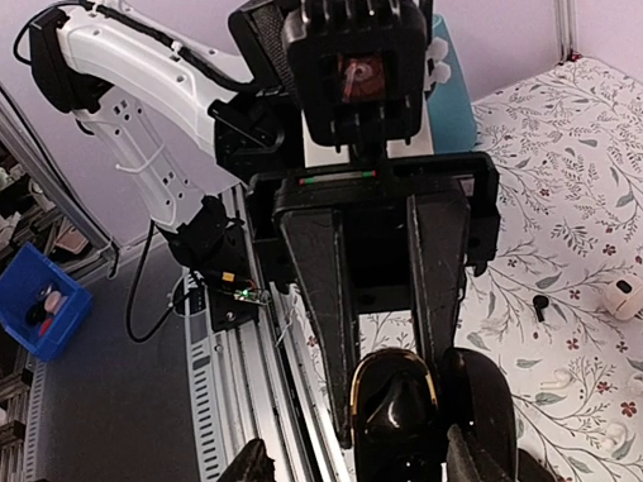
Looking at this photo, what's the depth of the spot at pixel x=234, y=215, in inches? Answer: 29.2
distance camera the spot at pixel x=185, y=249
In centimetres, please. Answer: 53.2
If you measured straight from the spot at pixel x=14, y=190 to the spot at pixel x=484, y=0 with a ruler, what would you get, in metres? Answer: 1.299
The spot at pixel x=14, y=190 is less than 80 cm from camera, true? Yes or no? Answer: no
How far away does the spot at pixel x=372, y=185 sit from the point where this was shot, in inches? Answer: 6.2
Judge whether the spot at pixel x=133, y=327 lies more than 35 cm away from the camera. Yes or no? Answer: yes
